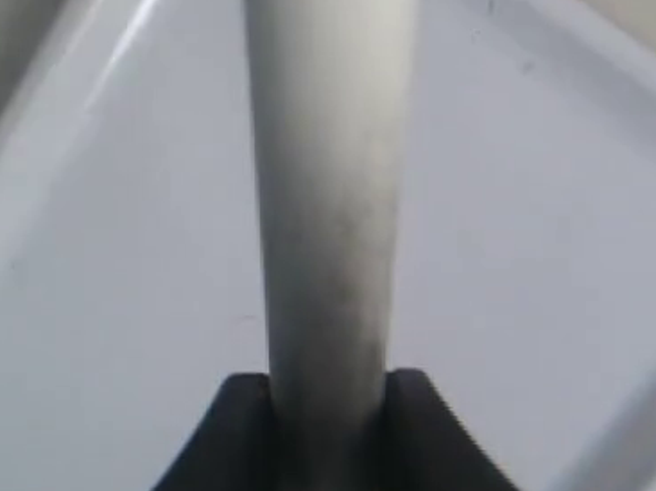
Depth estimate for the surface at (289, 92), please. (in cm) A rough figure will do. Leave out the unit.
7

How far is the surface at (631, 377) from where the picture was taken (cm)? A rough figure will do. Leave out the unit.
24

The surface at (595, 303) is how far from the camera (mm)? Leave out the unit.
233

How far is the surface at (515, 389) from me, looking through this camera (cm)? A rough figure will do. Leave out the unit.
24

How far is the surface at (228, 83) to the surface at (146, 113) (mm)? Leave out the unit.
24

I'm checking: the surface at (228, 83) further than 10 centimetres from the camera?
yes

